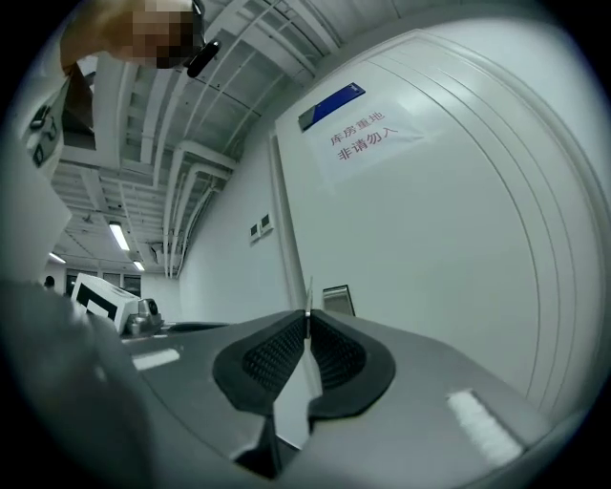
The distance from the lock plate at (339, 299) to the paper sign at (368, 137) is 44.5 centimetres.
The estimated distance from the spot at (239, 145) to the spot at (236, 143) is 3.5 centimetres.
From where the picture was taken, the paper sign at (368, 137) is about 33.8 centimetres away.
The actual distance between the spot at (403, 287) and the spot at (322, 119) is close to 59.4 centimetres.
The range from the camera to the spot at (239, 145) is 106.1 centimetres.
